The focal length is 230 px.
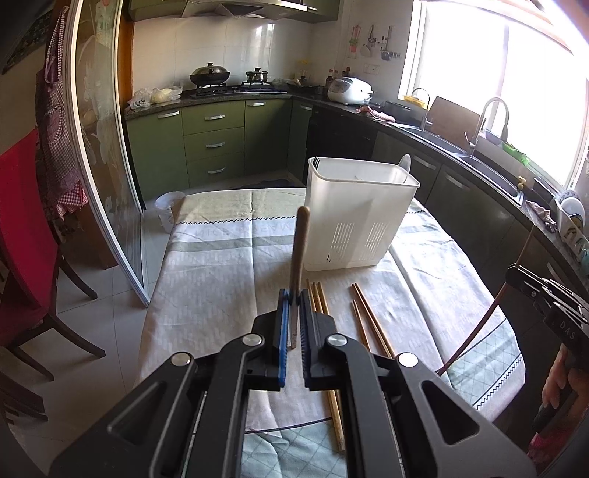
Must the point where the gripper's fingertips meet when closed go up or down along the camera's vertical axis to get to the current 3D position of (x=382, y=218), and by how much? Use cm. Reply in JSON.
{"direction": "up", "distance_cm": 6.4}

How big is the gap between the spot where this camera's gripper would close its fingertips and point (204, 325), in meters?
0.18

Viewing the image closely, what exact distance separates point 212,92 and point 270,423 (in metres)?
1.90

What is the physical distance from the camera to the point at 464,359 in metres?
0.23

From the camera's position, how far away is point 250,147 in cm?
168.8

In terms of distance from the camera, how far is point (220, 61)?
1461 mm

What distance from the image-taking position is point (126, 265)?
0.76 meters

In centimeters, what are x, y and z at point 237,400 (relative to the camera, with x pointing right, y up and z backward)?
(-1.6, -4.6, -5.2)

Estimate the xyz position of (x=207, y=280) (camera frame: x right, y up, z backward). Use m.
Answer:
(-0.124, -0.057, -0.309)

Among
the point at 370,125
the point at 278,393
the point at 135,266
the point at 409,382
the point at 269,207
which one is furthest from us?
the point at 370,125

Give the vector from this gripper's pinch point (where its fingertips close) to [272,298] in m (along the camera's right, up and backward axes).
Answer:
(-0.027, -0.042, -0.168)

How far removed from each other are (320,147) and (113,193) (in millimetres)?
1309

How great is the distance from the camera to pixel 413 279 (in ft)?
1.13

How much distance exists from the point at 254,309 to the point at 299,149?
1666 mm

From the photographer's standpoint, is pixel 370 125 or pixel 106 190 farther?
pixel 370 125

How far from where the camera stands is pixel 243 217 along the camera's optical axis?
16.62 inches

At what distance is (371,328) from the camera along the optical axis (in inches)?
10.81

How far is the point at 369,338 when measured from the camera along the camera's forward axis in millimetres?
264

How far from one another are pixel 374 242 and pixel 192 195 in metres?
0.39

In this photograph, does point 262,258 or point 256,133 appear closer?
point 262,258

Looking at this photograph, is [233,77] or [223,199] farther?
[233,77]

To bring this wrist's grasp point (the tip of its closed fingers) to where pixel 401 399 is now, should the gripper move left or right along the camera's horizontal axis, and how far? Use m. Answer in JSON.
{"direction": "right", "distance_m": 0.035}

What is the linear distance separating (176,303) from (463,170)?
1033 mm

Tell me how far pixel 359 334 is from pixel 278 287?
0.420 feet

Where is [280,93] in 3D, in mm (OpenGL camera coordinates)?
(-97, 1141, -1487)

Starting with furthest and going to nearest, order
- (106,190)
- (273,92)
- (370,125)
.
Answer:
(273,92) > (370,125) > (106,190)

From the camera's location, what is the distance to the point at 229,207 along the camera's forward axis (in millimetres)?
443
